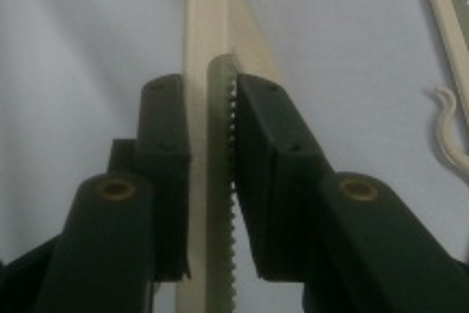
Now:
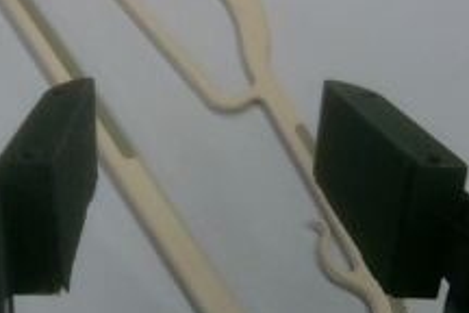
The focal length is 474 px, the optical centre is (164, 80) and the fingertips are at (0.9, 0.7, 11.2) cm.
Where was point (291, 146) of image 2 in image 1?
out of view
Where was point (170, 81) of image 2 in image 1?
out of view
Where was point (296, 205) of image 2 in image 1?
[420, 65]
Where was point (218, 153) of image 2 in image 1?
out of view
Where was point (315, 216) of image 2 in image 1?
[441, 82]
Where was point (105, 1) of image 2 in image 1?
out of view
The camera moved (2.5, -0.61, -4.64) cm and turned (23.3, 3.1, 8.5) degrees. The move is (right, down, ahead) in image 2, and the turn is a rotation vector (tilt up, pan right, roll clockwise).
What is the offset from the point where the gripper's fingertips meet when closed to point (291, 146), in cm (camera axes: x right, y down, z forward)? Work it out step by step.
Match in image 1: out of view, so can't triangulate
Estimated depth ≈ 21.7 cm
Right of the camera = (x − centre x) × depth ÷ focal length = (291 − 164) × 21.7 ÷ 474 = 5.8 cm
Down from the camera = (y − centre y) × depth ÷ focal length = (146 − 80) × 21.7 ÷ 474 = 3.0 cm
Offset = (right, down, depth) − fingertips = (5.8, 3.0, 21.7) − (0.9, 0.7, 11.2) = (4.9, 2.3, 10.5) cm
Between the fingers? no
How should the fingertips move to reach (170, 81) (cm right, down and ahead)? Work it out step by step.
Match in image 1: out of view, so can't triangulate
Estimated depth ≈ 23.7 cm
Right of the camera = (x − centre x) × depth ÷ focal length = (170 − 164) × 23.7 ÷ 474 = 0.3 cm
Down from the camera = (y − centre y) × depth ÷ focal length = (81 − 80) × 23.7 ÷ 474 = 0.0 cm
Offset = (right, down, depth) − fingertips = (0.3, 0.0, 23.7) − (0.9, 0.7, 11.2) = (-0.6, -0.7, 12.5) cm
Between the fingers? no
